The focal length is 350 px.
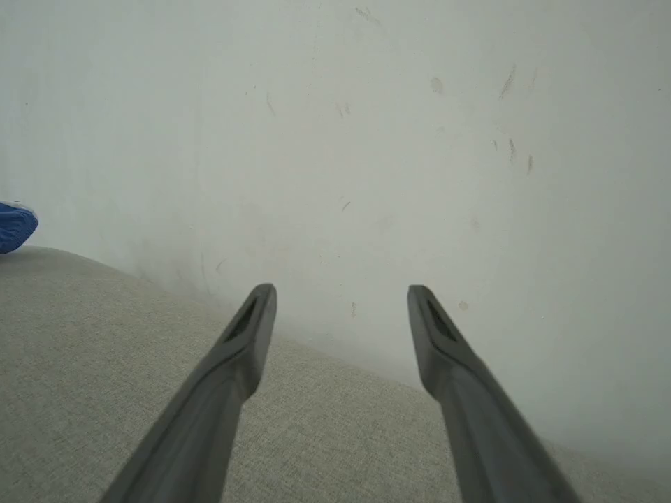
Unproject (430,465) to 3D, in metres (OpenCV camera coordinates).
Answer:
(0.060, 0.135, 0.216)

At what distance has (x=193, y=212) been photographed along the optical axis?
507 millimetres

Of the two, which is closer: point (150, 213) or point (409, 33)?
point (409, 33)

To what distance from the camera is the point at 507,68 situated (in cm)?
27.1

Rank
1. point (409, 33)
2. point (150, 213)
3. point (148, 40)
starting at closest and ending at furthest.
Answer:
point (409, 33) → point (148, 40) → point (150, 213)

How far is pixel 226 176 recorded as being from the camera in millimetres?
457

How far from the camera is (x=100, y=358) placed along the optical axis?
26.4 centimetres

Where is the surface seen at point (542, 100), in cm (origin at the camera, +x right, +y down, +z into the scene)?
(16.3, -11.9, 26.3)

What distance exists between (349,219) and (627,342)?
27.1 cm

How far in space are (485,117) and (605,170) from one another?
0.328 ft

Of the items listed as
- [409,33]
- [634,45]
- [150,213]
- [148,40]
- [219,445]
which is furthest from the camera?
[150,213]

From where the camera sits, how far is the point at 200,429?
2.38 inches

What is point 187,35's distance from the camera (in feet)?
1.428

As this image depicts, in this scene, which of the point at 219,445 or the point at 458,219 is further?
the point at 458,219

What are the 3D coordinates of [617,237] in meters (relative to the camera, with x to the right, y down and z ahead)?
(0.220, -0.011, 0.259)

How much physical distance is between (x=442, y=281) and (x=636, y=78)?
21.7cm

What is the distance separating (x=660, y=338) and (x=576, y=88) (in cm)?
20.7

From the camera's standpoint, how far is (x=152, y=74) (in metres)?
0.484

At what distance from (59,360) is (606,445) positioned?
46.2 centimetres

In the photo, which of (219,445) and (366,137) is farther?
(366,137)

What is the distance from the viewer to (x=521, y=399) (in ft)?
1.080

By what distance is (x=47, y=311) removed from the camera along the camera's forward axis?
1.047 feet

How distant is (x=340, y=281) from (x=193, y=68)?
13.01 inches
